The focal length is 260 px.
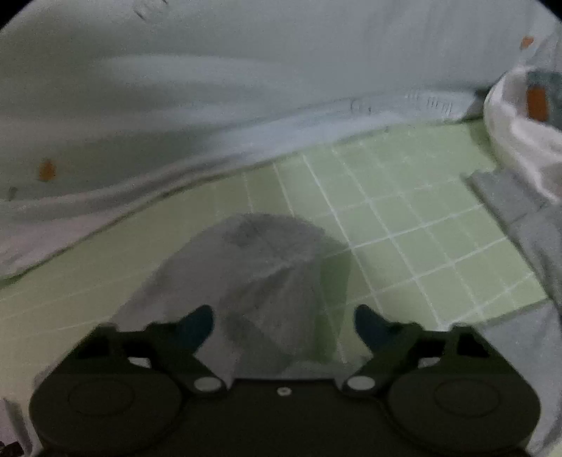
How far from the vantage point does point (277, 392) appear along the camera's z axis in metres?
0.053

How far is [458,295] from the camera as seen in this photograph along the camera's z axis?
15.8 cm

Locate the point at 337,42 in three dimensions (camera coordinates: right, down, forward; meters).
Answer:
(0.050, -0.203, 0.211)

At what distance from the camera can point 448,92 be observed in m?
0.300

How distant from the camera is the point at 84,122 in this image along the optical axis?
0.187m

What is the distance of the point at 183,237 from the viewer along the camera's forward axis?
0.237 meters

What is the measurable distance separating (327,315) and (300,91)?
22.8 cm

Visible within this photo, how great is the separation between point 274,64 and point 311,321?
0.232 metres

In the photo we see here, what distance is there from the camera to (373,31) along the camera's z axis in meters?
0.205

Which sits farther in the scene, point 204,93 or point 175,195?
point 175,195

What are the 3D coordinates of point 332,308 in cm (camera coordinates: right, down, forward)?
(2.9, 4.5, 17.0)

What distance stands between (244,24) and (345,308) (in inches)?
9.74

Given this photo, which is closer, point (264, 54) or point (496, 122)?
point (264, 54)

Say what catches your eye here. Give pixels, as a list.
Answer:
- grey hood [260,267]

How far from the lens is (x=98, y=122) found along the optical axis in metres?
0.195

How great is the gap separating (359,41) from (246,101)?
0.140m

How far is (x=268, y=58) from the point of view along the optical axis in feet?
0.687

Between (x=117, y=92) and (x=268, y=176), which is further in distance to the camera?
(x=268, y=176)
